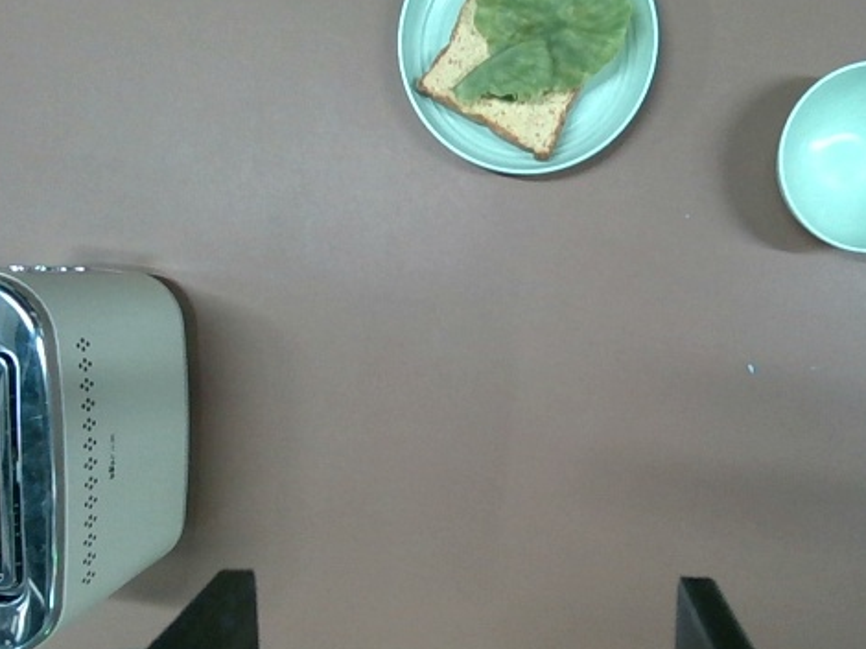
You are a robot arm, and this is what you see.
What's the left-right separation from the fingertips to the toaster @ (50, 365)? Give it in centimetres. Left 27.5 centimetres.
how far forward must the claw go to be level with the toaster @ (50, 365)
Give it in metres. 0.275 metres.
